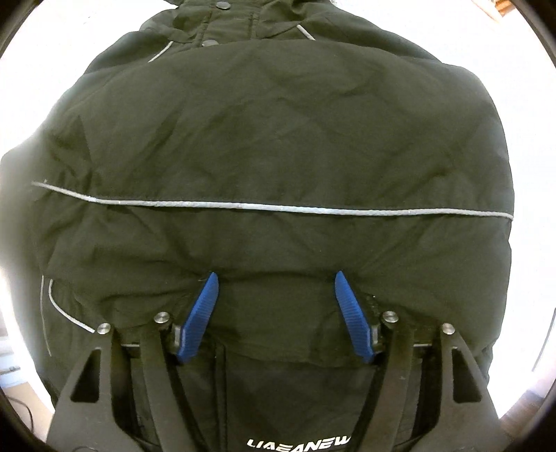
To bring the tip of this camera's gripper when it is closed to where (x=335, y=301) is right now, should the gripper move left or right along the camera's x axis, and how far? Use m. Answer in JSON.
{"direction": "right", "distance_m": 0.035}

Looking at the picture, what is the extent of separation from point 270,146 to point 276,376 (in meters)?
0.14

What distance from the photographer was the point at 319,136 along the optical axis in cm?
12.6

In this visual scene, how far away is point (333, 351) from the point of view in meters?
0.11

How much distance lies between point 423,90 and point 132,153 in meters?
0.26

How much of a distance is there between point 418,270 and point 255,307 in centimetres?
10.8

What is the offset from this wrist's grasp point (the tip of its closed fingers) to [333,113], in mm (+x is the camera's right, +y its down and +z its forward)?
(41, -114, 1)

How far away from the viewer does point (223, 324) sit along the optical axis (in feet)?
0.38

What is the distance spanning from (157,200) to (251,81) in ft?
0.37

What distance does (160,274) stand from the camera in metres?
0.12

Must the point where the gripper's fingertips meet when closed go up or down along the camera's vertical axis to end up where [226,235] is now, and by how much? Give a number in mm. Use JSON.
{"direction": "up", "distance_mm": 30}

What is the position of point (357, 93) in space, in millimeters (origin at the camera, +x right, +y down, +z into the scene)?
(64, -101, 132)

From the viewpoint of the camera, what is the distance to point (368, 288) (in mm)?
116

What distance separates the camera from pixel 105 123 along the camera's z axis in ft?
0.46

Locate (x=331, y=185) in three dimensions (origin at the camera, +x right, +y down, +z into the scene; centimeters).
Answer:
(3.5, -2.3, 12.3)

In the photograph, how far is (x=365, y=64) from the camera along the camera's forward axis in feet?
0.45

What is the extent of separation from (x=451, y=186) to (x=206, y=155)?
7.14 inches

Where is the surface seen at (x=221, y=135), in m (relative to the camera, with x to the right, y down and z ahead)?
(-0.035, -0.058, 0.129)

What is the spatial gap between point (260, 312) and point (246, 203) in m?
0.06

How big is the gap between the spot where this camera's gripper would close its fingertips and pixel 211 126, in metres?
0.11

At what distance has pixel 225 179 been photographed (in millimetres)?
126

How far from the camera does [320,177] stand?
0.12 m
